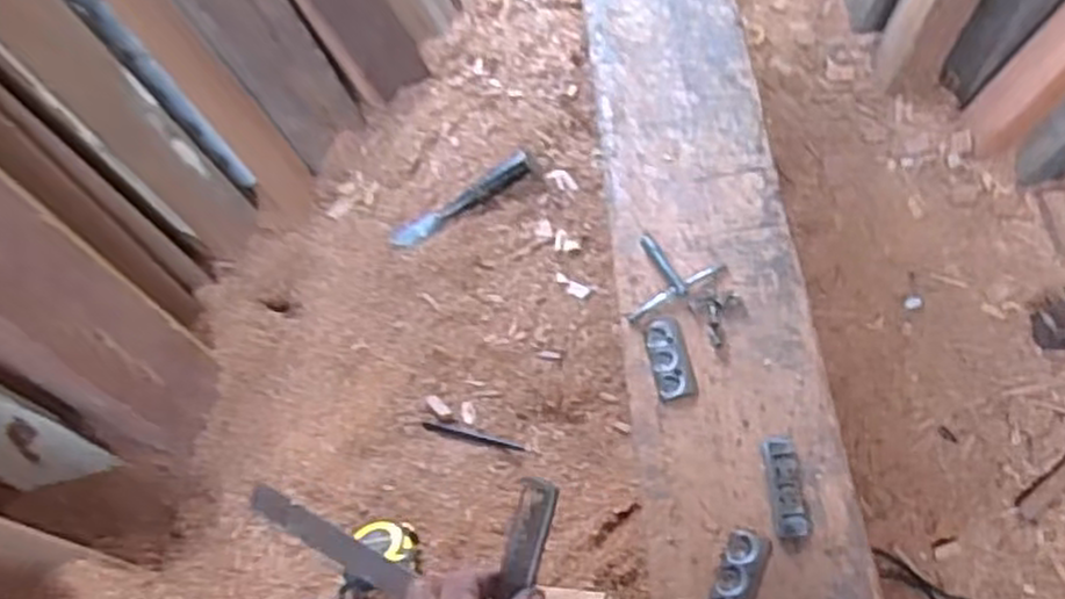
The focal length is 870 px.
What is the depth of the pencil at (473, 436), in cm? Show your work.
Opposite edges: (421, 423), (525, 451)
Physical size parallel to the image plane: about 12.0 cm
Size in the image = sqrt((525 - 421)^2 + (451 - 423)^2) = 108 px
Depth = focal length * physical size / size in the image = 870 * 12.0 / 108 = 96.7 cm
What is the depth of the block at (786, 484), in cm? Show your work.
Opposite edges: (776, 436), (796, 546)
Physical size parallel to the image plane: about 9.0 cm
Size in the image = sqrt((796 - 776)^2 + (546 - 436)^2) = 112 px
Depth = focal length * physical size / size in the image = 870 * 9.0 / 112 = 69.9 cm
